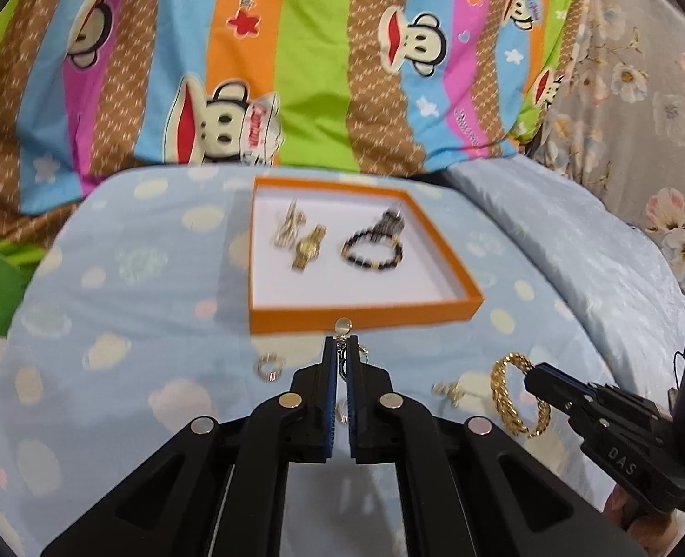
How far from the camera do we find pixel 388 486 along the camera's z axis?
0.146 m

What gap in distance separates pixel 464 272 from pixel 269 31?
538 mm

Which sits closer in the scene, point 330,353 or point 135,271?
point 330,353

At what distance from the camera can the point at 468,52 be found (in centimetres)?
54.5

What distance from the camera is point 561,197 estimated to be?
0.643 meters

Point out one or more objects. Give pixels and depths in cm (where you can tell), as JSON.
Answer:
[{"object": "black bead bracelet", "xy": [372, 249]}, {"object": "grey floral cloth", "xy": [642, 107]}, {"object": "striped cartoon-monkey quilt", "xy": [294, 61], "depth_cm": 41.8}, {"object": "gold chain bangle", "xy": [503, 386]}, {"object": "orange-rimmed tray", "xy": [364, 315], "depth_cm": 21.3}, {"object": "small earring", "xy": [343, 328]}]

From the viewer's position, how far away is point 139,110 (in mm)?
347

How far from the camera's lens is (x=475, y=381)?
0.708 feet

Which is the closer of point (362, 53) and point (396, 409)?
point (396, 409)

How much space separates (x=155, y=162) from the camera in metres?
0.377

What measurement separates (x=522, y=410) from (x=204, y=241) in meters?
0.344

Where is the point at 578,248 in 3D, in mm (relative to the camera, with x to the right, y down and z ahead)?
(462, -54, 418)

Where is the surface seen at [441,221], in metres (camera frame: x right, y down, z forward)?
(0.148, -0.084, 0.405)

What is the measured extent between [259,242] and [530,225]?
438 millimetres

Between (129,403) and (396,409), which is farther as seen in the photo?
(129,403)

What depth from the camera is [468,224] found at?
0.424 m

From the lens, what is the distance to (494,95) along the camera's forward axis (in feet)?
2.092

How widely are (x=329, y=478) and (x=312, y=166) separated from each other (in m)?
0.470
